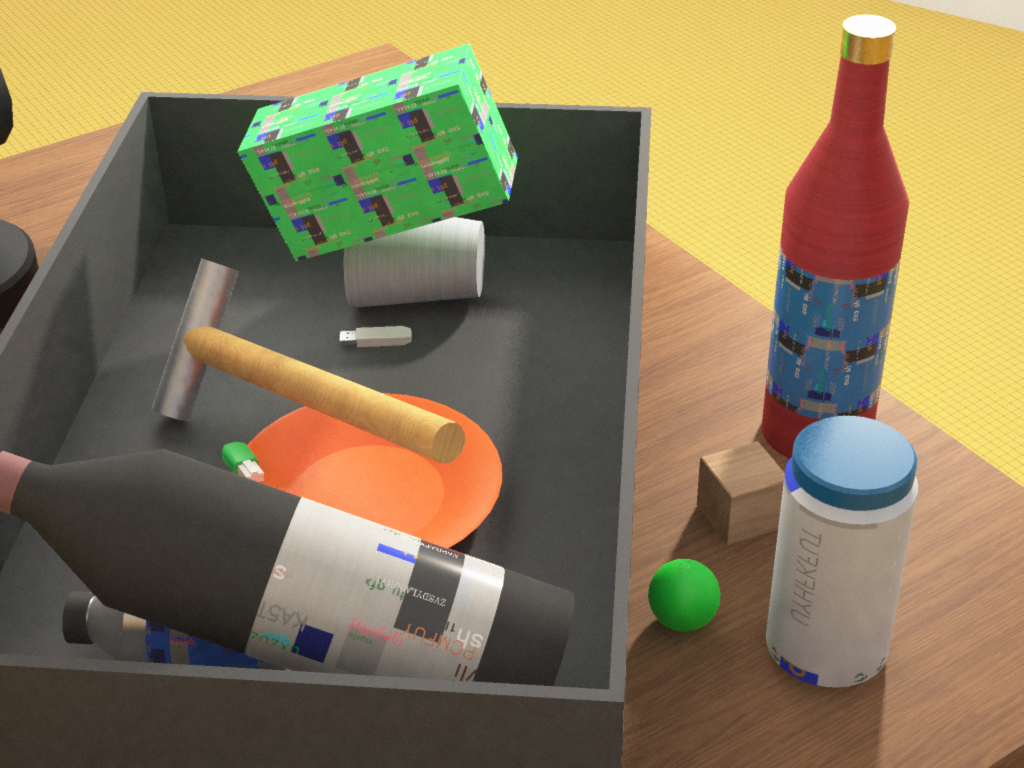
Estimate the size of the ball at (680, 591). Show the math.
Real size ≈ 4.1 cm
Endpoints: (659, 570), (709, 620)
Size in pixels = √((709 - 659)² + (620 - 570)²) = 71 px
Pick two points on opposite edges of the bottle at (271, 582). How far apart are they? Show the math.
Real size ≈ 8.6 cm
Endpoints: (247, 654), (301, 497)
Size in pixels = √((301 - 247)² + (654 - 497)²) = 166 px
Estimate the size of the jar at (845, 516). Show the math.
Real size ≈ 15.8 cm
Endpoints: (822, 685), (860, 417)
Size in pixels = √((860 - 822)² + (685 - 417)²) = 271 px
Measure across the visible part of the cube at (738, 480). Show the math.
Real size ≈ 5.8 cm
Endpoints: (729, 449), (754, 536)
Size in pixels = √((754 - 729)² + (536 - 449)²) = 91 px
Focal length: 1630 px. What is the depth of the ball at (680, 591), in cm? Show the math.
Depth = focal length × real size / size in pixels = 1630 × 4.1 / 71 = 94.1 cm
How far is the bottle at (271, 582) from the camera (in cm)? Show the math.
Depth = focal length × real size / size in pixels = 1630 × 8.6 / 166 = 84.4 cm
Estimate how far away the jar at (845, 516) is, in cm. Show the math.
Depth = focal length × real size / size in pixels = 1630 × 15.8 / 271 = 95.0 cm
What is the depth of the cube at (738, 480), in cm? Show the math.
Depth = focal length × real size / size in pixels = 1630 × 5.8 / 91 = 103.9 cm
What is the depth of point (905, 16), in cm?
342.8
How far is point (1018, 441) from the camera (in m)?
2.313
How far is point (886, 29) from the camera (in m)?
0.939
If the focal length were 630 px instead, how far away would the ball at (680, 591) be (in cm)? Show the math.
Depth = focal length × real size / size in pixels = 630 × 4.1 / 71 = 36.4 cm
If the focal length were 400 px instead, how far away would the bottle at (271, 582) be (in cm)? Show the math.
Depth = focal length × real size / size in pixels = 400 × 8.6 / 166 = 20.7 cm
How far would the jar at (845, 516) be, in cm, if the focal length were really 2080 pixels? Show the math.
Depth = focal length × real size / size in pixels = 2080 × 15.8 / 271 = 121.3 cm
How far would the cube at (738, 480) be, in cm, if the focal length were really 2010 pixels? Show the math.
Depth = focal length × real size / size in pixels = 2010 × 5.8 / 91 = 128.1 cm
